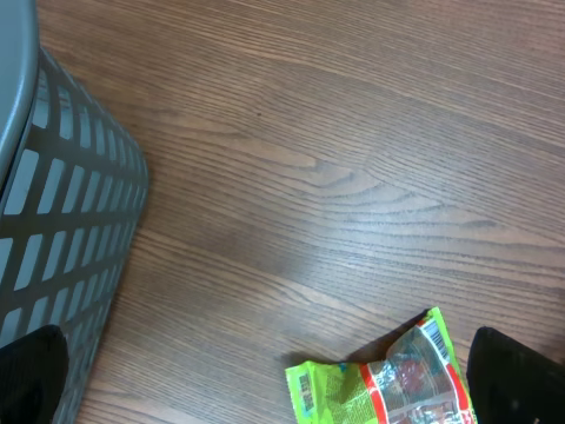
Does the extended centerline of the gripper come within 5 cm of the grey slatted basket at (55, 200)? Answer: No.
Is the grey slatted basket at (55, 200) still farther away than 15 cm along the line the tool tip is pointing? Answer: No.
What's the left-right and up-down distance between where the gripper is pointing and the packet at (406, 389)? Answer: 12.8 cm right and 21.9 cm down in the gripper's own frame.
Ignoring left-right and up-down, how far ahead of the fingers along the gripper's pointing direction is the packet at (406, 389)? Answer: About 16.6 cm along the axis.
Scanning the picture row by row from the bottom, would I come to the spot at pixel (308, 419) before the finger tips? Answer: Yes.
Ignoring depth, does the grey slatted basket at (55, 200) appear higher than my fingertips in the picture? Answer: Yes.
